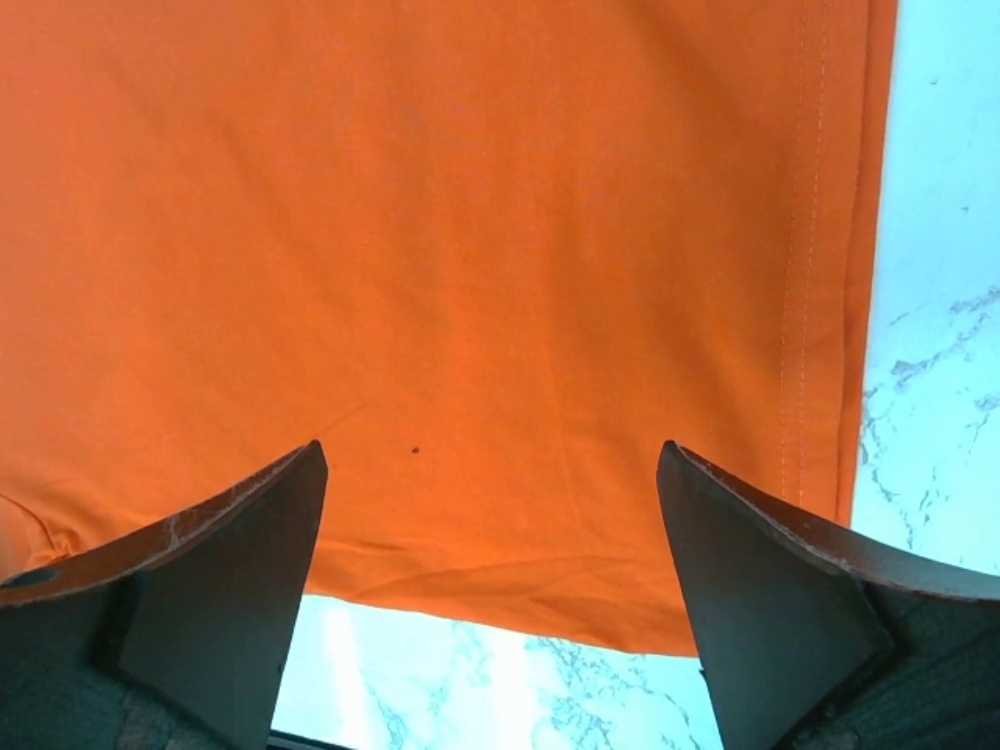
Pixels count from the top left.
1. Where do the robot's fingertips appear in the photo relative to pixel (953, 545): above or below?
above
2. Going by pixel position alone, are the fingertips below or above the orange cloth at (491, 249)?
below
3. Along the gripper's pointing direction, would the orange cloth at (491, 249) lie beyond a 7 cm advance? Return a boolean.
true
